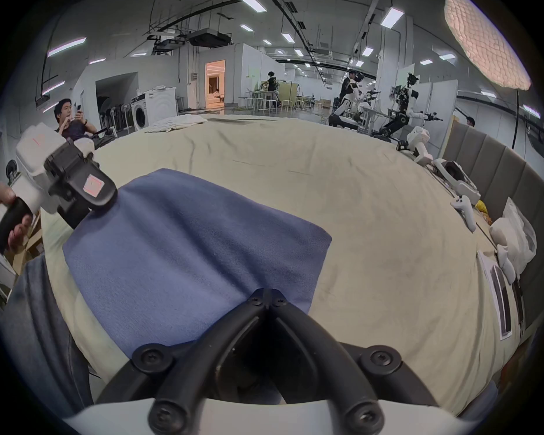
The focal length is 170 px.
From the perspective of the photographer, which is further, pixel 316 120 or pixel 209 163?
pixel 316 120

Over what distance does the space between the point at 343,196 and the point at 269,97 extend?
6.461 m

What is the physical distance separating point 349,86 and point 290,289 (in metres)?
4.257

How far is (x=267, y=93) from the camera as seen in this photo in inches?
192.88

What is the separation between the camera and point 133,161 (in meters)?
0.383

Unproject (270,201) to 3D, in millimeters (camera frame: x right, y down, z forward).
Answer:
(-2, -24, 258)

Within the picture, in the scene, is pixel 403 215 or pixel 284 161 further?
pixel 284 161

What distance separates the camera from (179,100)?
16.794 feet

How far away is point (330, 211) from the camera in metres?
0.251

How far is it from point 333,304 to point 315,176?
0.855 feet

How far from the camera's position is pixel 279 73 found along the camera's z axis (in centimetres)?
483.3

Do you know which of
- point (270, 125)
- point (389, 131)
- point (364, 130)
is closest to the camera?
point (270, 125)

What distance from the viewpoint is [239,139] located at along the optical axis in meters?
0.501

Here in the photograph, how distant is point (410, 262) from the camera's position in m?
0.181

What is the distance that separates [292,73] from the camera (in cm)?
475.7

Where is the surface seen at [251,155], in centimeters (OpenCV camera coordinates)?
(-5.1, -15.5, 39.5)

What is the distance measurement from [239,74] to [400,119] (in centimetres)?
601.0

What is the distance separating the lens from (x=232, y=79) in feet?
16.319

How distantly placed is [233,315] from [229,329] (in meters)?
0.012

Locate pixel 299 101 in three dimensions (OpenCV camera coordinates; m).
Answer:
(1.079, -4.485, 5.378)

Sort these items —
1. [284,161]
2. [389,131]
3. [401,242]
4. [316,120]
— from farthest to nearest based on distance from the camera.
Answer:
[316,120] → [389,131] → [284,161] → [401,242]

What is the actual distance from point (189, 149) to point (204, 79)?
764.9cm

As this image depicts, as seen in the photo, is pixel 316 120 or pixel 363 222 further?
pixel 316 120
